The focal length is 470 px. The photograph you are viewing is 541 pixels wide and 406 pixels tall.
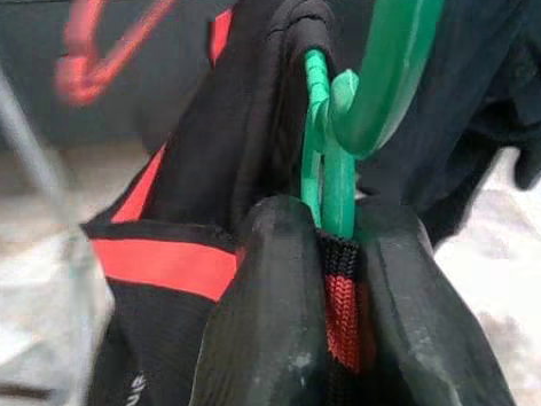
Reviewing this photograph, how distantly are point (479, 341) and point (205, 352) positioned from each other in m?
0.036

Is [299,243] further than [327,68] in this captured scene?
No

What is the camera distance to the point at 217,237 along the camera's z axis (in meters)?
0.134

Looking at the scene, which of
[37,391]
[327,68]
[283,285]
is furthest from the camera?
[37,391]

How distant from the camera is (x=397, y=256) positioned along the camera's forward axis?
0.069 metres

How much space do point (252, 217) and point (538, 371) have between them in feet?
3.136

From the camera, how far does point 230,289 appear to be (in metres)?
0.069

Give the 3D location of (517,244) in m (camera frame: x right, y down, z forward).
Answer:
(0.571, 0.096, 1.053)

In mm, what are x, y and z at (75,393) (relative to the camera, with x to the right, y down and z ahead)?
(-337, 329, 829)

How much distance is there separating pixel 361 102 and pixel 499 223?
1.179 meters

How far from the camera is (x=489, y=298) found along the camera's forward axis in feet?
3.119

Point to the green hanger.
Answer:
[326, 158]

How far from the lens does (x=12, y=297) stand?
3.180ft

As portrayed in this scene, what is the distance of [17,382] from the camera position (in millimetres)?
844

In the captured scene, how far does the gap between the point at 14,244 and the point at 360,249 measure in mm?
1165

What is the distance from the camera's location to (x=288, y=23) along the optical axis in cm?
13.0

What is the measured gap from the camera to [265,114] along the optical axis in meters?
0.131

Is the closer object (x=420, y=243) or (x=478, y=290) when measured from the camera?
(x=420, y=243)
